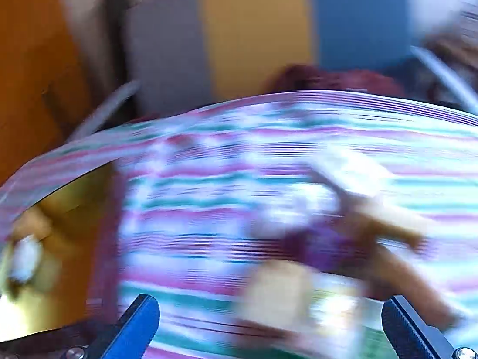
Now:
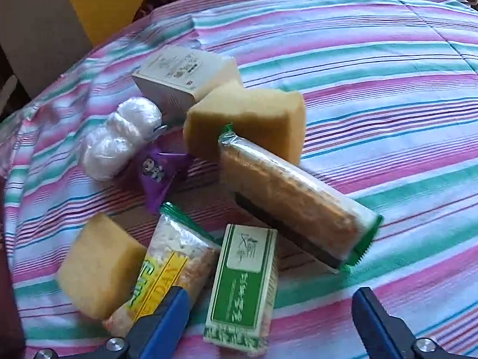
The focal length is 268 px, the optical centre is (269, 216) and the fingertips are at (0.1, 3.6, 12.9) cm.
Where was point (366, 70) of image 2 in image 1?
[467, 204]
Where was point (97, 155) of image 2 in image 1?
[279, 220]
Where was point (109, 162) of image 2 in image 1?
[287, 228]
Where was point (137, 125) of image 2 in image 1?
[317, 208]
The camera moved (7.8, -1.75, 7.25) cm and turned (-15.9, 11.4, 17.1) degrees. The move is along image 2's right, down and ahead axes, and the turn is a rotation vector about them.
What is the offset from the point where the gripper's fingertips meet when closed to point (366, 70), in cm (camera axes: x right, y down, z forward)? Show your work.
Same point in image 1: (467, 204)
Lens distortion: too large to triangulate
Estimated depth ~ 23.4 cm
Right of the camera ~ 10.0 cm
Down from the camera ~ -15.1 cm
From the fingertips = (right, down, depth) - fingertips = (10.0, -15.1, 23.4) - (0.1, 3.6, 12.9) = (9.9, -18.7, 10.5) cm
Would the fingertips close on that exact spot? no
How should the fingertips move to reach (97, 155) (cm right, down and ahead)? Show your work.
Same point in image 1: (279, 220)
Lens distortion: too large to triangulate
Estimated depth ~ 16.1 cm
Right of the camera ~ -12.5 cm
Down from the camera ~ -4.4 cm
From the fingertips = (right, down, depth) - fingertips = (-12.5, -4.4, 16.1) - (0.1, 3.6, 12.9) = (-12.6, -8.0, 3.2) cm
Would the fingertips close on that exact spot? no
